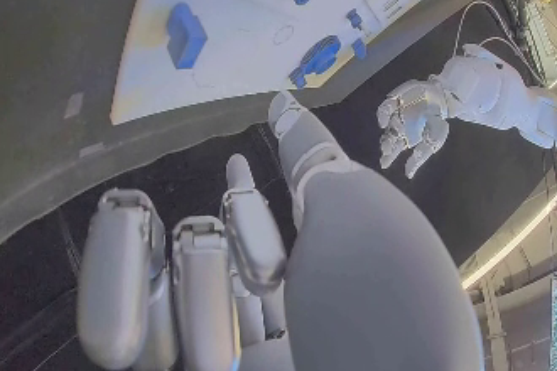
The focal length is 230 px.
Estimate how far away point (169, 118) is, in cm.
20.6
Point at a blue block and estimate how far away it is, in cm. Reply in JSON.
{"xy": [184, 29], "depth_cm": 9.8}
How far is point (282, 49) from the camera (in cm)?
22.6
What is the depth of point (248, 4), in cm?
13.3
